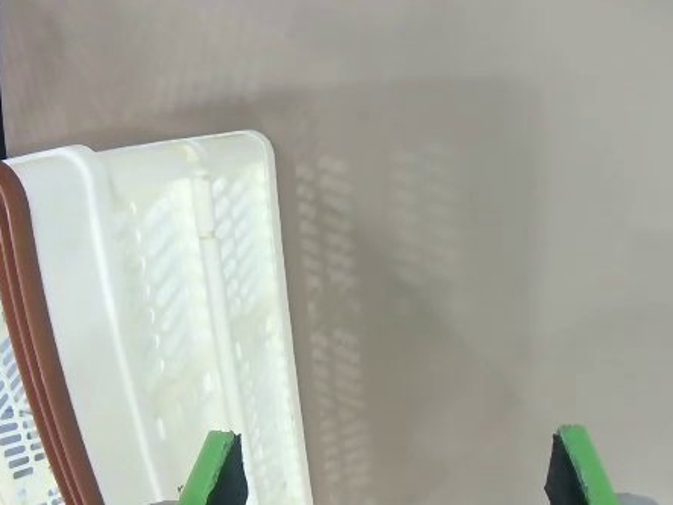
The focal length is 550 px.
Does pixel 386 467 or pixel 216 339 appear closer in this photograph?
pixel 216 339

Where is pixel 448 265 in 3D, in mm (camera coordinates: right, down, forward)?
(65, 7, 315)

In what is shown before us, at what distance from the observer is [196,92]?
1.089 ft

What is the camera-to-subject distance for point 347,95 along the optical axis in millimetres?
308

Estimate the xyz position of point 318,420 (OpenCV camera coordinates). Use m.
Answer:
(-0.013, 0.114, 0.364)

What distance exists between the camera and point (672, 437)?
0.982 feet

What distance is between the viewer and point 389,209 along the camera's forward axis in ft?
1.040

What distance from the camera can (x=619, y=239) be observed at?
284mm

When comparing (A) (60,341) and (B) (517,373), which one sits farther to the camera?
(B) (517,373)

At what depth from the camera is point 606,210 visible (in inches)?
11.12

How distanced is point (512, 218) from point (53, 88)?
13.02 inches

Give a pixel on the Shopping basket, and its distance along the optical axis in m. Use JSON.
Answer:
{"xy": [161, 277], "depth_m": 0.220}

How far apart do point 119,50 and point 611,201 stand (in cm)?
32.5

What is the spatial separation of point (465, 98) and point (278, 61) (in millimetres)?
111

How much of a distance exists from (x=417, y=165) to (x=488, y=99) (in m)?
0.055

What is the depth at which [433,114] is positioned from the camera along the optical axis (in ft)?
0.975

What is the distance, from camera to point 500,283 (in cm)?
30.9

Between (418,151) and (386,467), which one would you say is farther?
(386,467)
